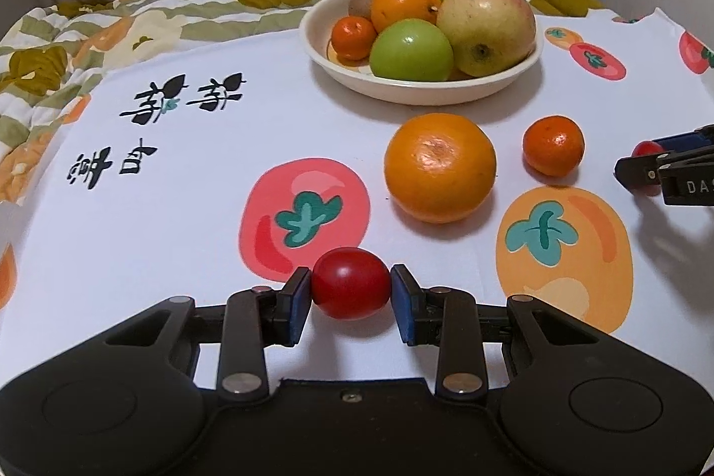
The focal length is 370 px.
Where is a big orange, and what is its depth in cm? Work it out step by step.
Pixel: (440, 167)
Opposite edges: (384, 165), (496, 172)
Apparent span = sqrt((496 - 384)**2 + (172 - 165)**2) = 112 px
Real span ~ 5.6 cm
Distance = focal length * real span / apparent span = 370 * 5.6 / 112 = 18.5 cm
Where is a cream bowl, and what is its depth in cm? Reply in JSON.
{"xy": [463, 86], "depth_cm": 21.4}
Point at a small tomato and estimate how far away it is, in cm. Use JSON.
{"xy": [351, 283], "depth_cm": 13.6}
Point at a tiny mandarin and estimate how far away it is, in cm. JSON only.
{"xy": [354, 37], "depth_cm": 27.0}
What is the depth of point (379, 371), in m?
0.153
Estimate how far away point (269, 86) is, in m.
0.293
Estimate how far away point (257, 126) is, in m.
0.263
